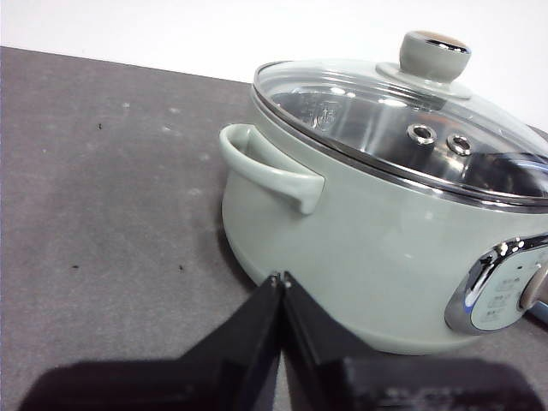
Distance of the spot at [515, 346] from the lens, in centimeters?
31.5
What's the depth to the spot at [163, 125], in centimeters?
51.2
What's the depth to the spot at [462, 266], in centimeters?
21.8
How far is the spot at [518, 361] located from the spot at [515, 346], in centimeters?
1.7
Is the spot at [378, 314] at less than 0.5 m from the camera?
yes
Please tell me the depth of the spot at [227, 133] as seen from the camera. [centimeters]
23.3
